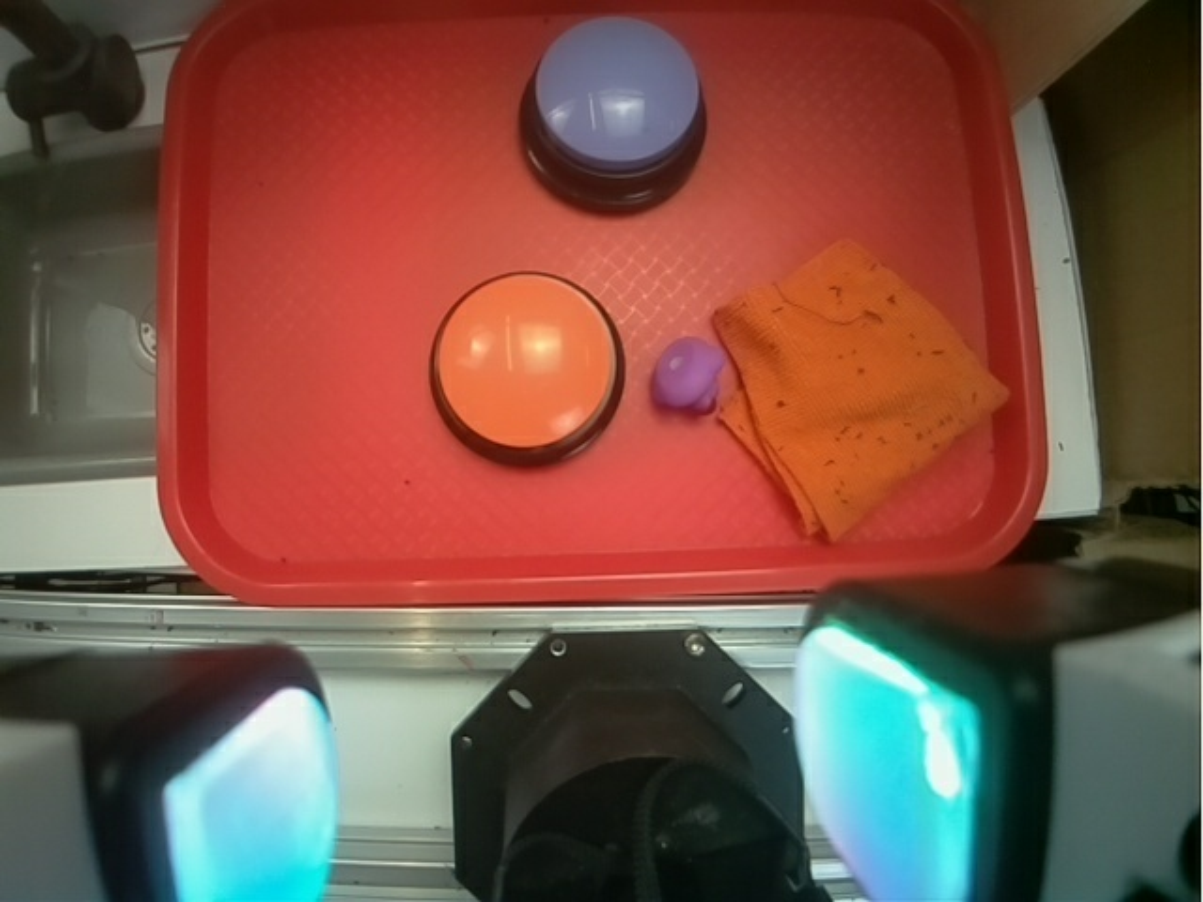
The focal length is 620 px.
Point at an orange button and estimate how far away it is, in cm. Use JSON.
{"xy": [527, 363], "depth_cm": 25.3}
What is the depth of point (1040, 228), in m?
0.299
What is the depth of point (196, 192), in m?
0.278
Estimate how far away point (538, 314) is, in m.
0.253
